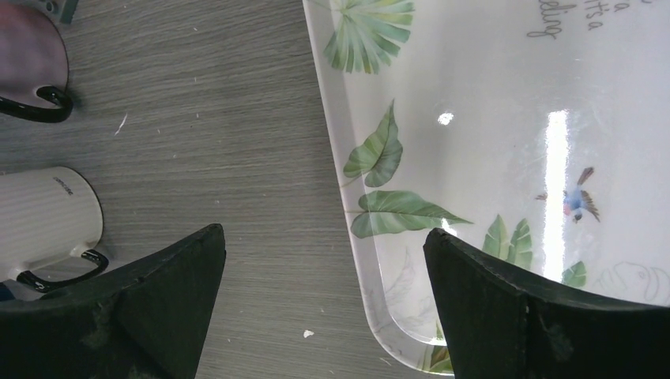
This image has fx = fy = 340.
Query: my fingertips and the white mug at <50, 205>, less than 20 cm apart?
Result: no
